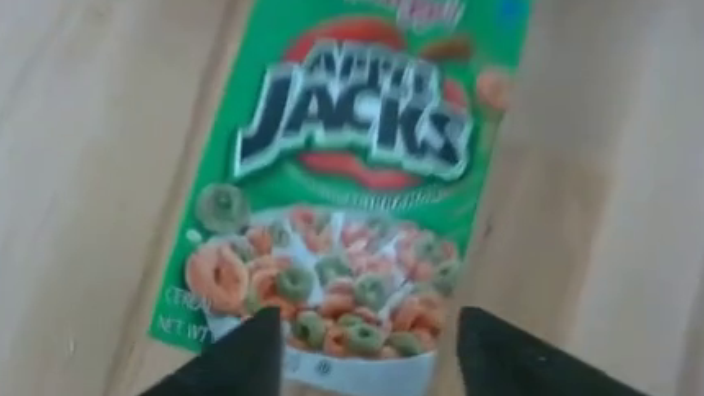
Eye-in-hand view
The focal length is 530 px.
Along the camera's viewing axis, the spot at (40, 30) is 169 mm out.
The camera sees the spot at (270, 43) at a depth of 137 mm.
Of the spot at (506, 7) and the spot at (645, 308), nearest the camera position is the spot at (506, 7).
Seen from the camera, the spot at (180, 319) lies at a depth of 124 mm.
